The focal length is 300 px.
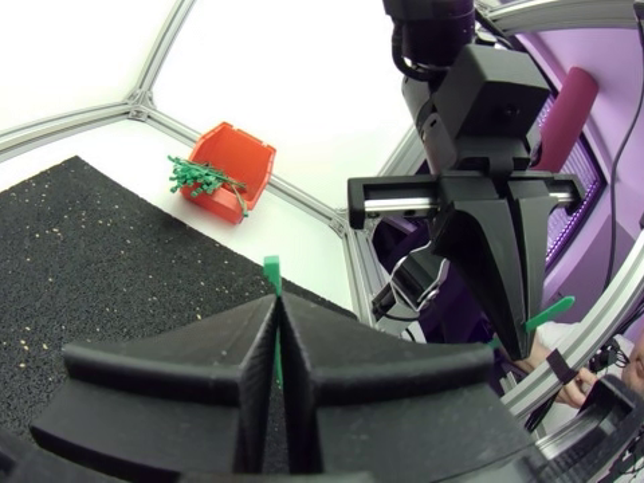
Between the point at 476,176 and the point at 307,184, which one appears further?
the point at 307,184

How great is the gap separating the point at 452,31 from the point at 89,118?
67.8 centimetres

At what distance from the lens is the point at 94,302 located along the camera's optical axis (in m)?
0.25

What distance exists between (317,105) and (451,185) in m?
0.68

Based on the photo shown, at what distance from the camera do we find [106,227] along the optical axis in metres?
0.33

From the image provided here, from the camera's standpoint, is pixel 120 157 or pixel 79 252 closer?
pixel 79 252

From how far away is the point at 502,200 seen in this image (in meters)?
0.13

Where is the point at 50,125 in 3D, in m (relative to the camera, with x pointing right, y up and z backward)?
(-0.483, 0.204, -0.354)

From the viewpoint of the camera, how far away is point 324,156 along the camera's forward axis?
804 mm

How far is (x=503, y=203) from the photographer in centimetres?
13.0

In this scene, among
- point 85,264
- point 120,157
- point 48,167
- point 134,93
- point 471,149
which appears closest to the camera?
point 471,149

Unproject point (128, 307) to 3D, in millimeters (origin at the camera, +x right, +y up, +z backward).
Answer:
(-205, -76, -274)

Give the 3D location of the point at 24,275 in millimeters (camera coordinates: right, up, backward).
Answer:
(-300, -44, -199)

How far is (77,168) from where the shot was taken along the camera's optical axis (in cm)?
36.5

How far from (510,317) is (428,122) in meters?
0.13

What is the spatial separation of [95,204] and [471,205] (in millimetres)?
448

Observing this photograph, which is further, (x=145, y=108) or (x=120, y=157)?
(x=145, y=108)

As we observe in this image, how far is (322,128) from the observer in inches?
30.19

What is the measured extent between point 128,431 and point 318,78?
0.81 metres

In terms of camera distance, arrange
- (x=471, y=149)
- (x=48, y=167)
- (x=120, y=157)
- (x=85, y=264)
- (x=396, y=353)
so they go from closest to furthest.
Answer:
1. (x=396, y=353)
2. (x=471, y=149)
3. (x=85, y=264)
4. (x=48, y=167)
5. (x=120, y=157)

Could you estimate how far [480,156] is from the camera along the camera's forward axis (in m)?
0.14

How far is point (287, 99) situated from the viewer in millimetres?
724

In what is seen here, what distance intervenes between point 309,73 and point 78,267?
680 millimetres
